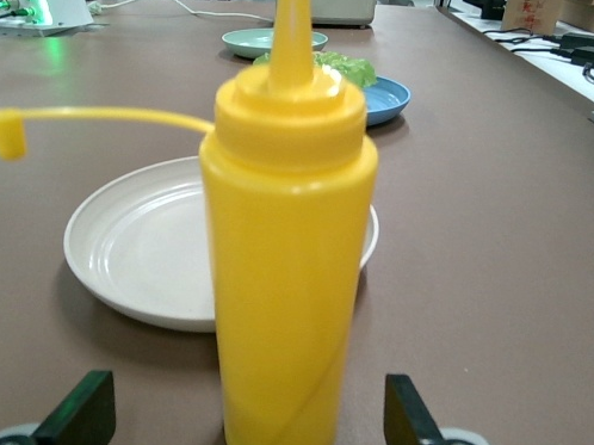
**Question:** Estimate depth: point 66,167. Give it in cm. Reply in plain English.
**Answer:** About 41.4 centimeters from the camera.

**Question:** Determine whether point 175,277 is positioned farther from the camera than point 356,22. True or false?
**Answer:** false

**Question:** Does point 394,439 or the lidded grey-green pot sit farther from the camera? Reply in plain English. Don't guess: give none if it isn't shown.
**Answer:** none

